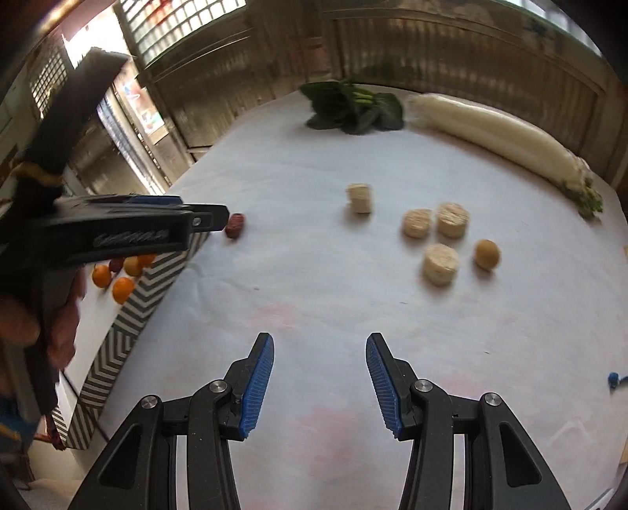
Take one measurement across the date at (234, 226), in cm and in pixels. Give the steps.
Real size ≈ 2.8 cm
Endpoints: (230, 239), (240, 213)
Size in the image = √((240 − 230)² + (239 − 213)²) = 28 px
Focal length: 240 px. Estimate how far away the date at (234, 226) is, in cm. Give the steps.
Depth = focal length × real size / size in the image = 240 × 2.8 / 28 = 24.0 cm
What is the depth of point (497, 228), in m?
0.187
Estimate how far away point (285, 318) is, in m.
0.183
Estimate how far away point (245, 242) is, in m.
0.231
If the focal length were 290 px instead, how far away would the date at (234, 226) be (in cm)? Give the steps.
Depth = focal length × real size / size in the image = 290 × 2.8 / 28 = 29.0 cm
